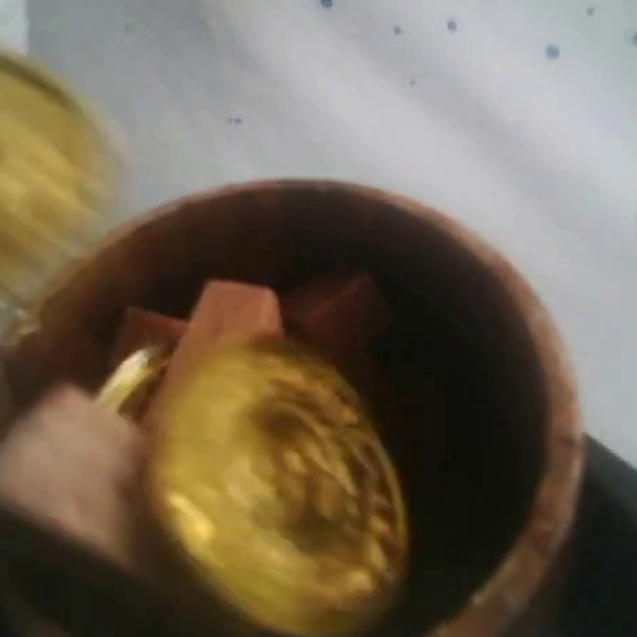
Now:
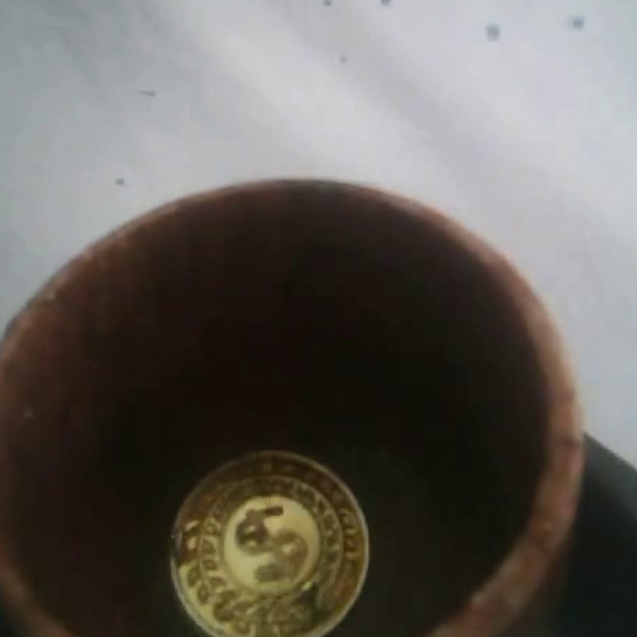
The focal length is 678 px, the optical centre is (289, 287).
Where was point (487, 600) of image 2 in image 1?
on the gripper
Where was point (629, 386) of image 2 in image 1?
out of view
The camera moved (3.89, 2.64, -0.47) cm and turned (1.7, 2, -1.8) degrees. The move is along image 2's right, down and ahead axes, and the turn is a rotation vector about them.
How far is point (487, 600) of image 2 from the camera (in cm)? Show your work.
Match in image 1: it moves with the camera, so can't triangulate
Estimated depth: about 6.3 cm
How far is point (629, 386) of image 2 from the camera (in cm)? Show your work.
Match in image 1: out of view, so can't triangulate
Estimated depth: about 51.6 cm
